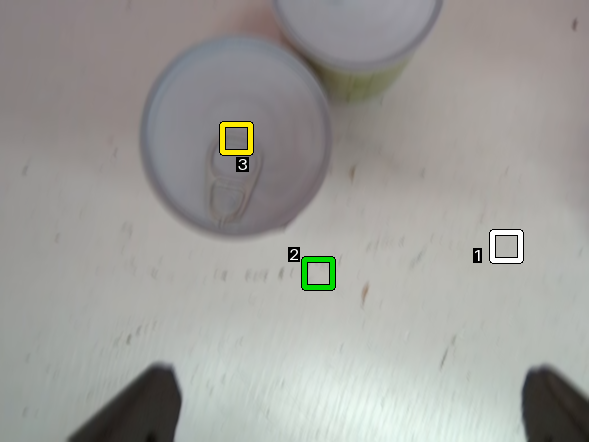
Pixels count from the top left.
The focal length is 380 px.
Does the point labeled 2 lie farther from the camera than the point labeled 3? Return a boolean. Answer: true
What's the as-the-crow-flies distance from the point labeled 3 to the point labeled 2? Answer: 92 mm
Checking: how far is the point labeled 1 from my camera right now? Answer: 204 mm
